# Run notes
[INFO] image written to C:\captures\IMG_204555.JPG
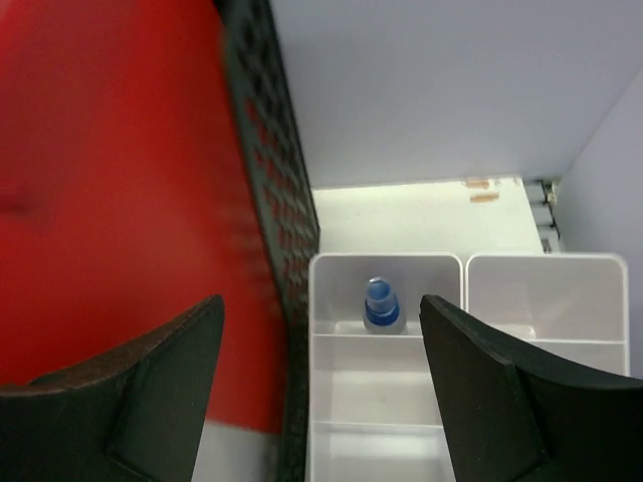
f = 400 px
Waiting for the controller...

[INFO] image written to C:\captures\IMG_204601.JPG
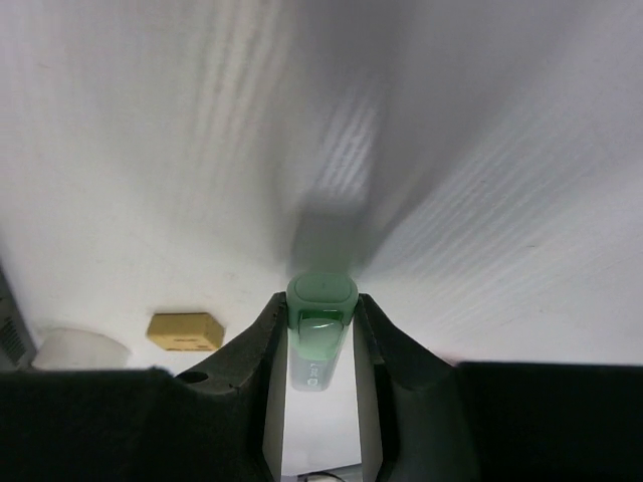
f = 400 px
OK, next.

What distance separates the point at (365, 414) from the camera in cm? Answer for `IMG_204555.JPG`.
33.0cm
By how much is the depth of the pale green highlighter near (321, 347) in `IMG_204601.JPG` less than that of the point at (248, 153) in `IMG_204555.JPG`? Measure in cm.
3.5cm
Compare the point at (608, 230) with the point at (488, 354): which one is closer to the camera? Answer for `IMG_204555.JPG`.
The point at (488, 354)
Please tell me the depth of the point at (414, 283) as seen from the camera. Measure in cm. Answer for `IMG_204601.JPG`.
15.9cm
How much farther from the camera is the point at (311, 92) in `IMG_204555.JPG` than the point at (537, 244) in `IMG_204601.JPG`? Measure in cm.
19.9cm
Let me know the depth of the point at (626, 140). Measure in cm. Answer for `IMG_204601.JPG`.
9.7cm
